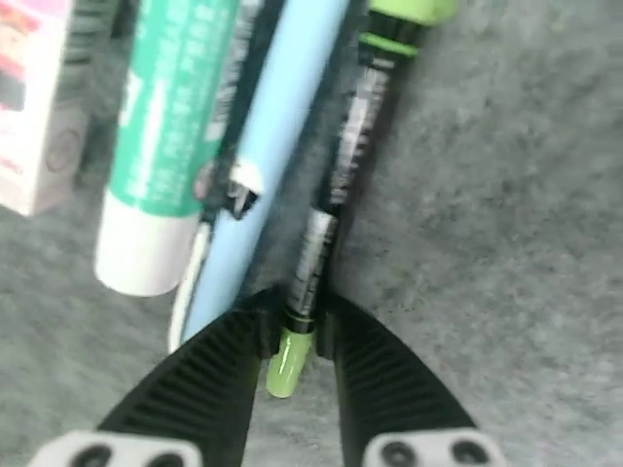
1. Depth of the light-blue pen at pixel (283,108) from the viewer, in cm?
8.7 cm
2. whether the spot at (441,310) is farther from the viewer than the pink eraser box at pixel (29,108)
Yes
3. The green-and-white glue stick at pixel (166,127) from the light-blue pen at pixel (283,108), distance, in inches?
0.9 in
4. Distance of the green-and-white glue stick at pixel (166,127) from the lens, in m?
0.082 m
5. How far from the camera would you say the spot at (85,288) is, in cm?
12.3 cm
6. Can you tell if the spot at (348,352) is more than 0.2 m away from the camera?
No
